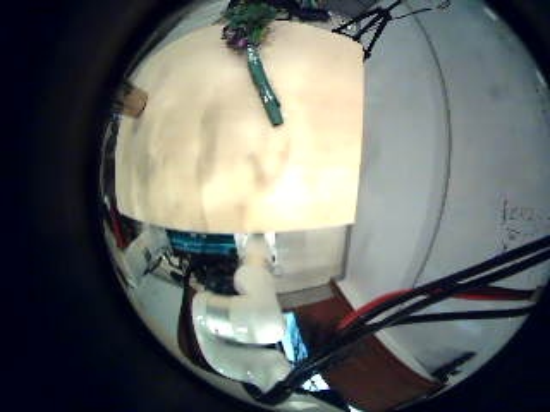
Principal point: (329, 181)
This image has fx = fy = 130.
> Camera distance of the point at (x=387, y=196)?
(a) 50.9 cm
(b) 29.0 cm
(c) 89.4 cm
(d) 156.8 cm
(c)
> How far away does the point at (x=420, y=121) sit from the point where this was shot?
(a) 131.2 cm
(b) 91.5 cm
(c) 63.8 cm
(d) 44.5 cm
(c)
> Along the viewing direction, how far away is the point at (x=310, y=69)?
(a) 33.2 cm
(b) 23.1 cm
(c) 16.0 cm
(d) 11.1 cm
(a)
